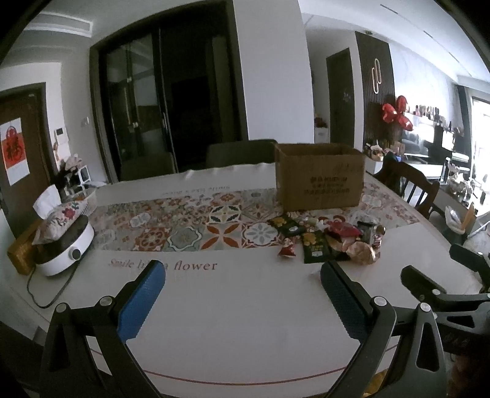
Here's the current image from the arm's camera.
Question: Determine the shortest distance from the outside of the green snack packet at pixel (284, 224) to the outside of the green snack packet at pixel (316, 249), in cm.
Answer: Roughly 1.3 centimeters.

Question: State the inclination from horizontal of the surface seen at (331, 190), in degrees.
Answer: Roughly 88 degrees.

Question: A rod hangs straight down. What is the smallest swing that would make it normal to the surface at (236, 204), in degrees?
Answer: Roughly 0 degrees.

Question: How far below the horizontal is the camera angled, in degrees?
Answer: Roughly 27 degrees.

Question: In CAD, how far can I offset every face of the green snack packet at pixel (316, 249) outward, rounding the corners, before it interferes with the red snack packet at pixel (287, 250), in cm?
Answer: Roughly 2.0 centimeters.

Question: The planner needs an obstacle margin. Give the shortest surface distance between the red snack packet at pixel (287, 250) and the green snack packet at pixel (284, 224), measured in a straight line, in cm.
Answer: Roughly 0.8 centimeters.

